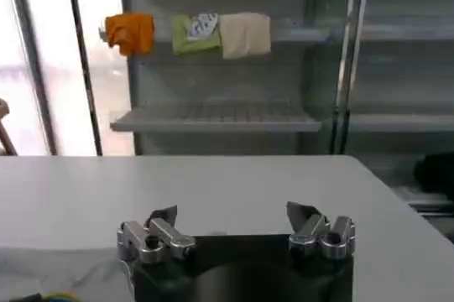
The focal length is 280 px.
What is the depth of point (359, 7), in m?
0.931
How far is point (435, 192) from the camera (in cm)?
132.3
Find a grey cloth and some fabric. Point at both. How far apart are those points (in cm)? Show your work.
Grey cloth: at (1, 274), depth ≈ 31.6 cm
Fabric: at (245, 27), depth ≈ 106.1 cm
Difference across the image ≈ 70.3 cm
Depth difference = 106.1 - 31.6 = 74.5 cm
Straight-line distance = √(difference across the image² + depth difference²) = √(70.3² + 74.5²) = 102.4 cm
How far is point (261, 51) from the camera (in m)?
1.084
